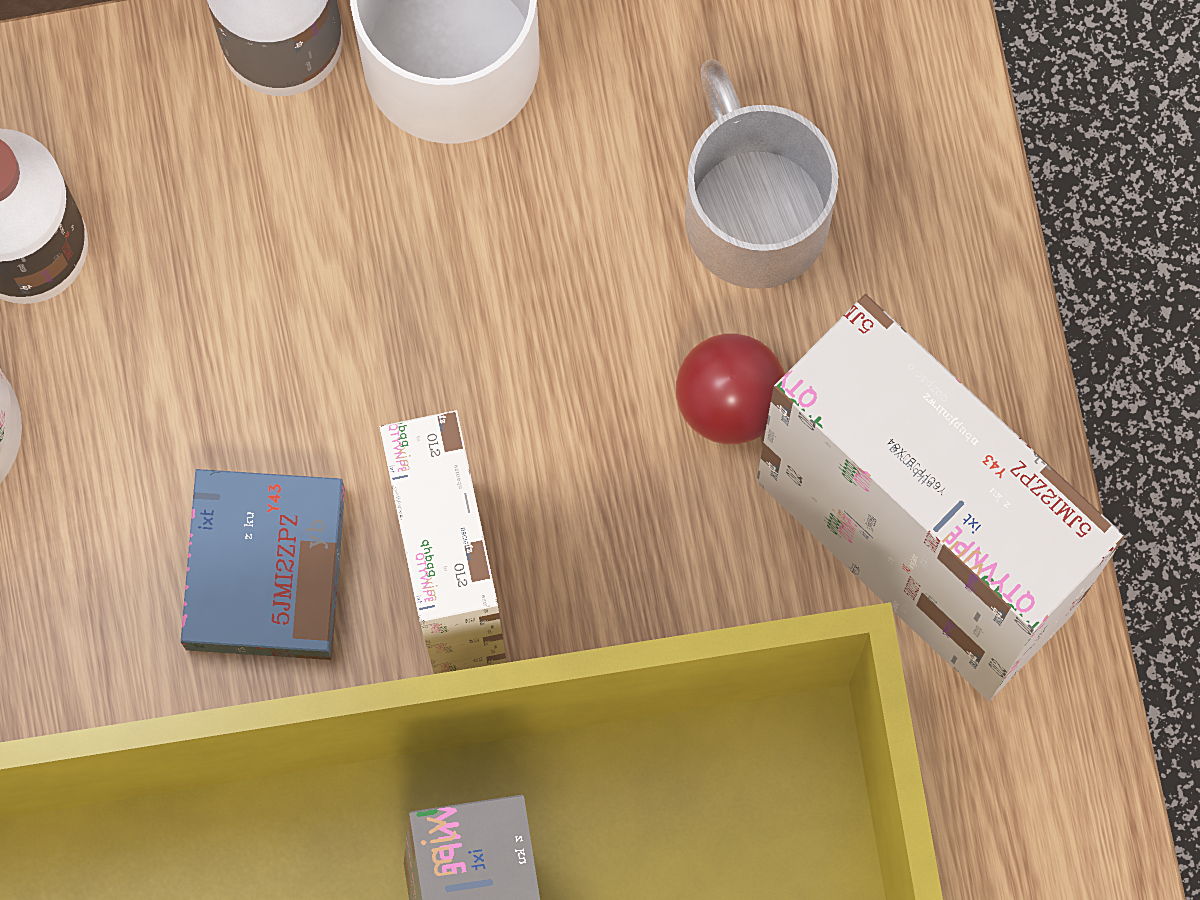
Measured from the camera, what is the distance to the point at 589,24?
2.190m

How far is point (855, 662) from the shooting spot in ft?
6.715

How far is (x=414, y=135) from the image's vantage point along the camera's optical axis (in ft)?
7.142

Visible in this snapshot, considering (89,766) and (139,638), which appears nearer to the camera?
(89,766)

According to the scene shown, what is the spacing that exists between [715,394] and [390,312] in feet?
0.584

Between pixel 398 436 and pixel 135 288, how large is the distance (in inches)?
9.96

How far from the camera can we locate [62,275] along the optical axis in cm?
214.0

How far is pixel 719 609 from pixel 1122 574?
29.80 inches

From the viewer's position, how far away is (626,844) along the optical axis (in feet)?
6.908

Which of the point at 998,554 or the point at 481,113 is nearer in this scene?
the point at 998,554

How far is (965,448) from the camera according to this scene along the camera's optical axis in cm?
191.5

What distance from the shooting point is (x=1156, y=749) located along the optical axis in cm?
281.0

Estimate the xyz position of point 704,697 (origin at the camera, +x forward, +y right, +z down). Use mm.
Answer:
(2083, 51, 120)

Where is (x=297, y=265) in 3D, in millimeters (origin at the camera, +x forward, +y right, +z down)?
(2166, -152, -93)

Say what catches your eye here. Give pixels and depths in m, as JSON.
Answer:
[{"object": "mug", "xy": [757, 189], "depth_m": 2.169}]

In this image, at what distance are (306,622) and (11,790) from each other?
174 millimetres

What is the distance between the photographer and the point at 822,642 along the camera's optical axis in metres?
1.965

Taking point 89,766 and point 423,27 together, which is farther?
point 423,27
